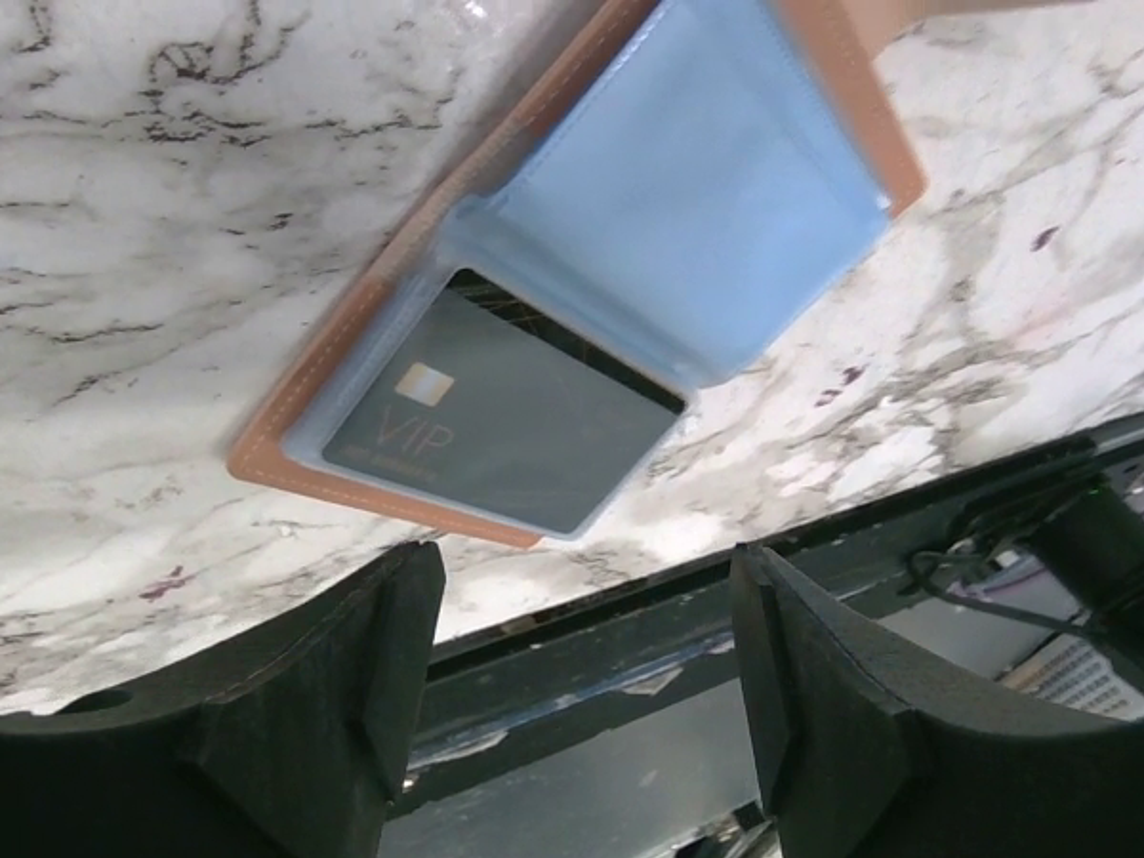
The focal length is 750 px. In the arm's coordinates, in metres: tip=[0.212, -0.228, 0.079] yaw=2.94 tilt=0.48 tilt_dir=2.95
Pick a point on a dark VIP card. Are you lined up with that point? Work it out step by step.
Dark VIP card: pixel (498, 414)
Where the gripper would land: (493, 409)
Error right in the image ≈ 0.001 m
Error up in the image ≈ -0.003 m
Image right, in the arm's axes = (cos(yaw), sin(yaw)) = (cos(2.94), sin(2.94)) = (-0.980, 0.200)
Image up, in the arm's axes = (-sin(yaw), cos(yaw)) = (-0.200, -0.980)
Move = error right * image right + error up * image up = 0.001 * (-0.980, 0.200) + (-0.003) * (-0.200, -0.980) = (0.000, 0.003) m
Target = tip + move = (0.212, -0.228) + (0.000, 0.003) = (0.212, -0.225) m
Length of the move = sqrt(0.000^2 + 0.003^2) = 0.003 m
Lined up (within 0.02 m)? 0.003 < 0.02, so yes
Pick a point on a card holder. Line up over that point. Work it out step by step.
Card holder: pixel (696, 201)
Where the gripper would land: (493, 409)
Error right in the image ≈ 0.051 m
Error up in the image ≈ 0.040 m
Image right, in the arm's axes = (cos(yaw), sin(yaw)) = (cos(2.94), sin(2.94)) = (-0.980, 0.200)
Image up, in the arm's axes = (-sin(yaw), cos(yaw)) = (-0.200, -0.980)
Move = error right * image right + error up * image up = 0.051 * (-0.980, 0.200) + 0.040 * (-0.200, -0.980) = (-0.058, -0.029) m
Target = tip + move = (0.212, -0.228) + (-0.058, -0.029) = (0.154, -0.257) m
Length of the move = sqrt((-0.058)^2 + (-0.029)^2) = 0.065 m
Already lined up (within 0.02 m)? 0.065 >= 0.02, so no
